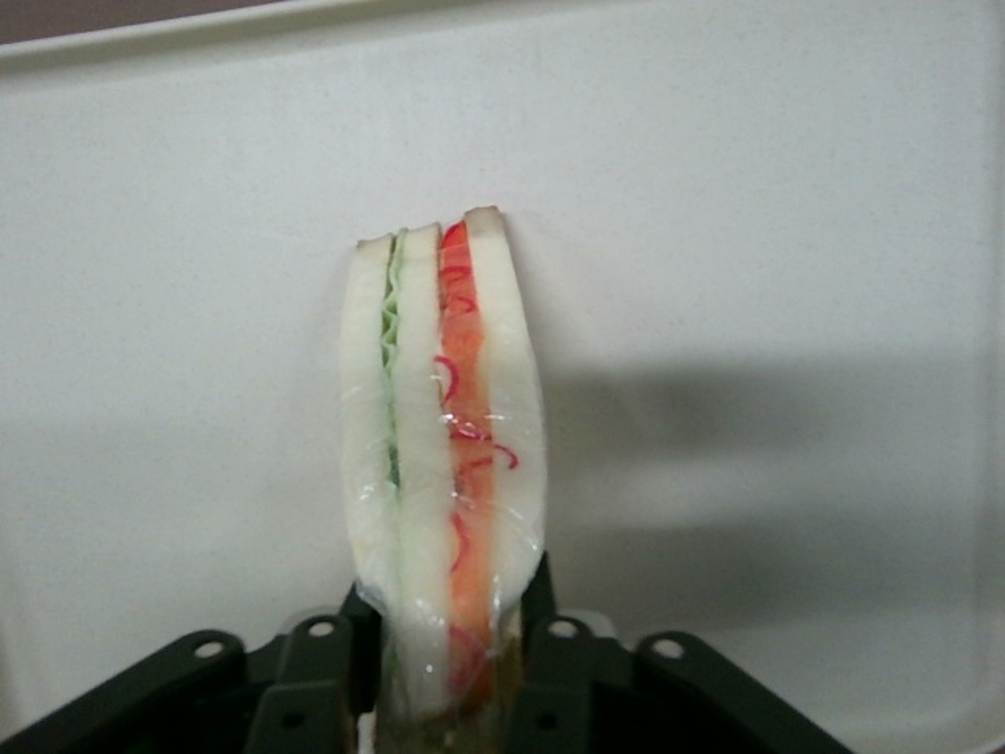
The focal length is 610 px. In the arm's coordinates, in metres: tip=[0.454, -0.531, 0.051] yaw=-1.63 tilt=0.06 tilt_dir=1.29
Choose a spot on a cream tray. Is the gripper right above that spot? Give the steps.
Cream tray: at (754, 234)
Going straight down, the gripper lands at: (461, 580)
Offset right in the picture ≈ 0.088 m
Offset up in the picture ≈ 0.094 m
Picture right, in the arm's axes = (cos(yaw), sin(yaw)) = (cos(-1.63), sin(-1.63)) = (-0.059, -0.998)
Picture up, in the arm's axes = (-sin(yaw), cos(yaw)) = (0.998, -0.059)
Move = offset right · picture right + offset up · picture up = 0.088 · (-0.059, -0.998) + 0.094 · (0.998, -0.059) = (0.089, -0.093) m
Goal = tip + move = (0.454, -0.531) + (0.089, -0.093) = (0.543, -0.624) m
Distance to move = √(0.089² + (-0.093)²) = 0.129 m
Lined up (within 0.02 m)? 0.129 ≥ 0.02, so no
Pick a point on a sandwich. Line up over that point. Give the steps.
Sandwich: at (445, 456)
Going straight down, the gripper lands at: (461, 580)
Offset right in the picture ≈ 0.000 m
Offset up in the picture ≈ 0.041 m
Picture right, in the arm's axes = (cos(yaw), sin(yaw)) = (cos(-1.63), sin(-1.63)) = (-0.059, -0.998)
Picture up, in the arm's axes = (-sin(yaw), cos(yaw)) = (0.998, -0.059)
Move = offset right · picture right + offset up · picture up = 0.000 · (-0.059, -0.998) + 0.041 · (0.998, -0.059) = (0.041, -0.002) m
Goal = tip + move = (0.454, -0.531) + (0.041, -0.002) = (0.495, -0.533) m
Distance to move = √(0.041² + (-0.002)²) = 0.041 m
Lined up to begin with (within 0.02 m)? 0.041 ≥ 0.02, so no
